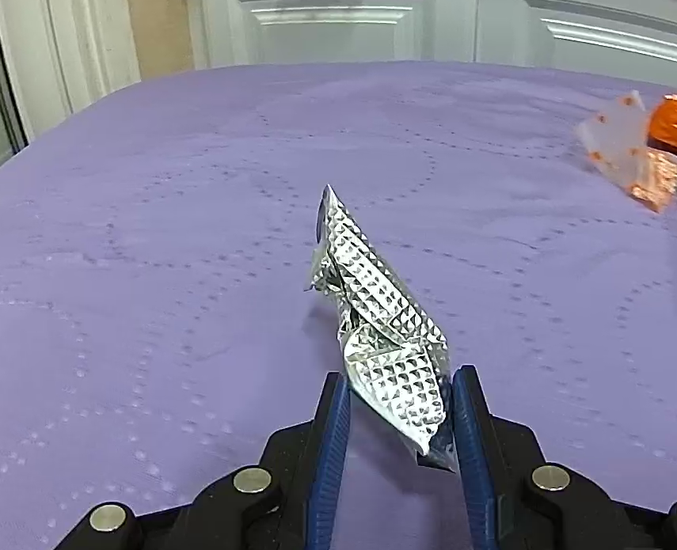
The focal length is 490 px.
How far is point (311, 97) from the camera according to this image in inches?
14.27

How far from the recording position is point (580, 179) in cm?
24.3

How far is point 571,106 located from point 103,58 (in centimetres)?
51.9

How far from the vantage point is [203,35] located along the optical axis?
2.112ft

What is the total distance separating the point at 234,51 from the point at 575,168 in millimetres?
552

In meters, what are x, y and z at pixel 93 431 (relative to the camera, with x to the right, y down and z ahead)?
(-0.085, 0.053, 0.145)

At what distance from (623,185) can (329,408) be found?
21.6 centimetres

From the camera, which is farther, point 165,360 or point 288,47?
point 288,47

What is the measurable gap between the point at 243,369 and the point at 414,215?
0.363ft

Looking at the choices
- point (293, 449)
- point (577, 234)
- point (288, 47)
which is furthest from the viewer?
point (288, 47)

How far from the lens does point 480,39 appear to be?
535mm

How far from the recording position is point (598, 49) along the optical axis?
19.04 inches

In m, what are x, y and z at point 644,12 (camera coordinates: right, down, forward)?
(0.351, -0.314, 0.427)

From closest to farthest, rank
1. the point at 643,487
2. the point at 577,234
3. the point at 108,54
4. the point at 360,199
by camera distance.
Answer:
the point at 643,487 < the point at 577,234 < the point at 360,199 < the point at 108,54

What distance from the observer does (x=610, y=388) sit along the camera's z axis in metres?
0.140

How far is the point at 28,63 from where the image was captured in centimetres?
43.4

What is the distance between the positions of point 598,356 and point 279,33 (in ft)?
1.981

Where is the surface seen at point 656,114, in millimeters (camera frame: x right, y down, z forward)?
(212, -110, 265)

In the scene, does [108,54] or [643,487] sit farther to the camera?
[108,54]

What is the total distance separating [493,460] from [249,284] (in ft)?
0.448

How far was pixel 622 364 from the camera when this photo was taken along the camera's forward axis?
0.146 meters

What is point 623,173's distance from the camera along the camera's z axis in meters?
0.230

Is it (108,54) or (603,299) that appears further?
(108,54)
